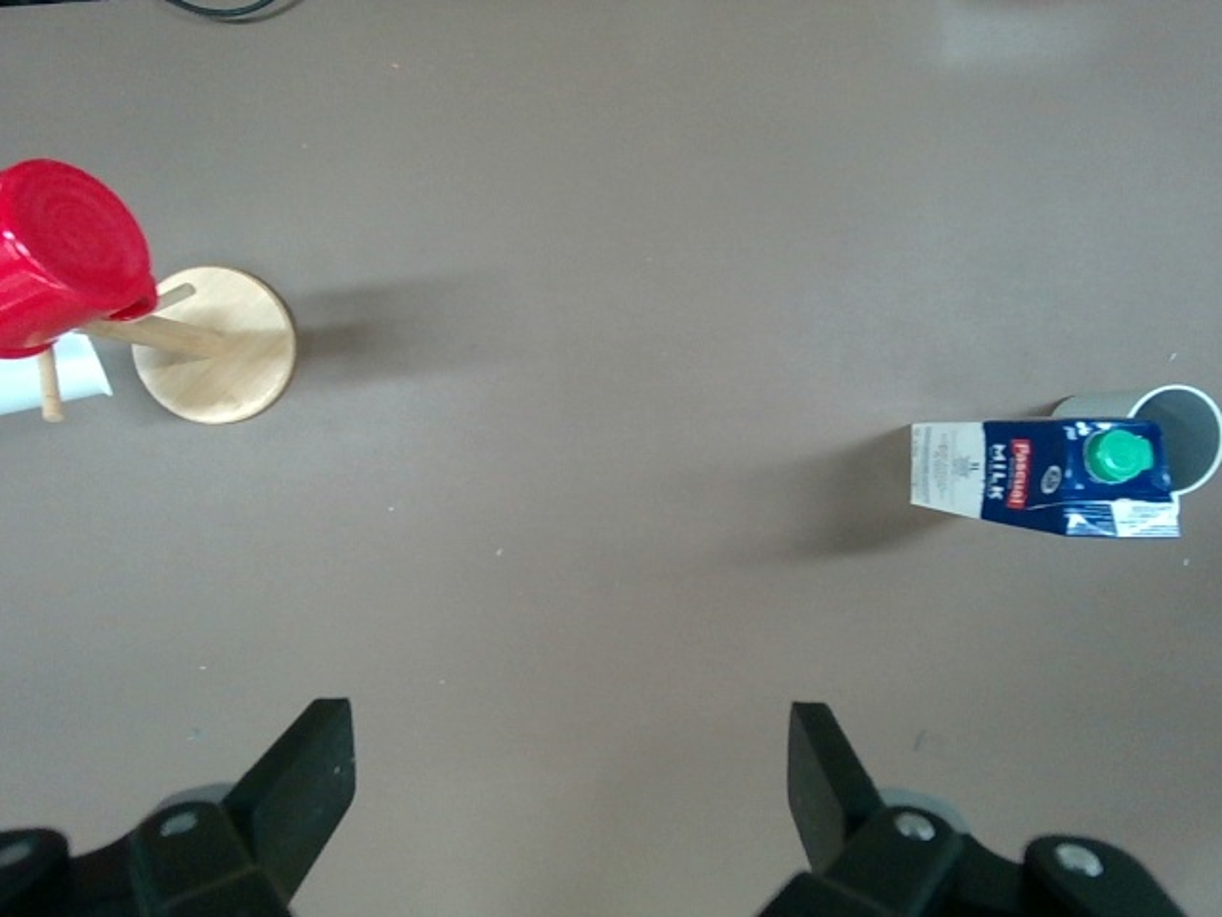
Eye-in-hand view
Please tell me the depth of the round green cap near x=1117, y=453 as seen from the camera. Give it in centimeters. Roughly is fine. 44 cm, roughly.
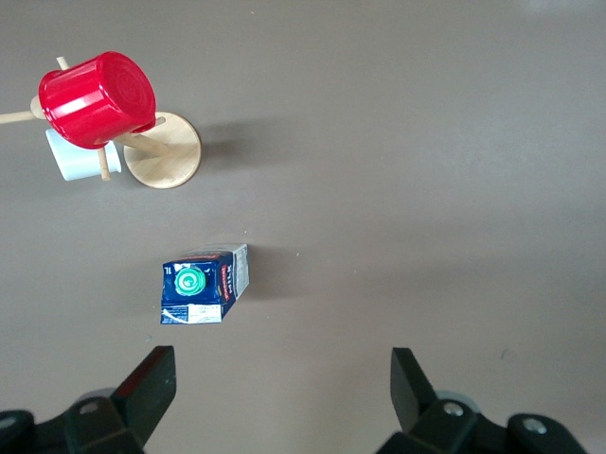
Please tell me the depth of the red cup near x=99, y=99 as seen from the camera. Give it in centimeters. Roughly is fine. 31 cm, roughly.
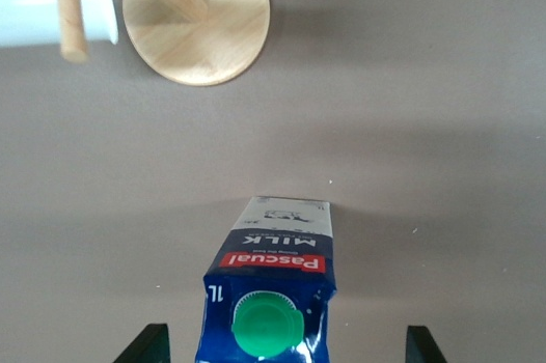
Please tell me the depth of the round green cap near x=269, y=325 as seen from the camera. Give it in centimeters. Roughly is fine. 20 cm, roughly.
